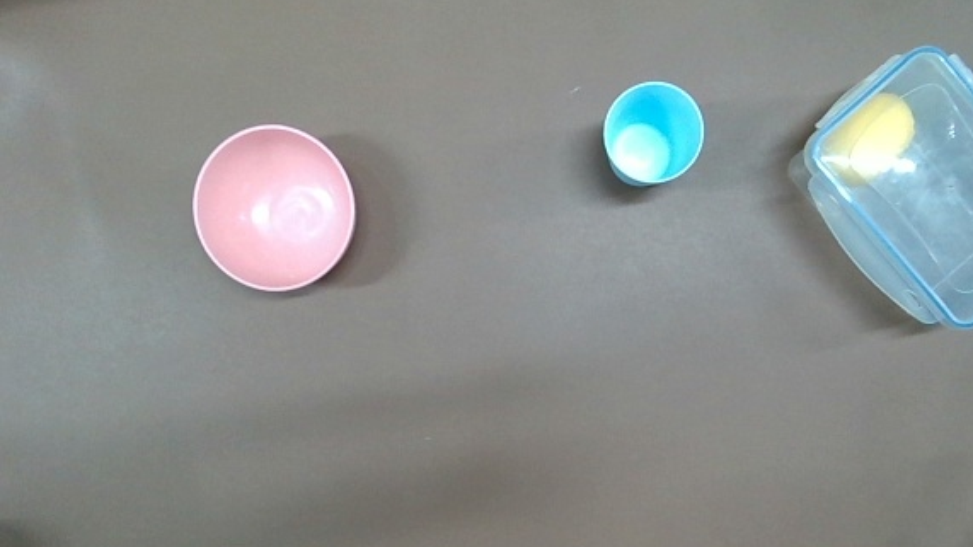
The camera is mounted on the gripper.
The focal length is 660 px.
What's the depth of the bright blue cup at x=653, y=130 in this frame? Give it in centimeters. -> 56.8
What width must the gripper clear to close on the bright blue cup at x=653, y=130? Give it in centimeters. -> 8.0
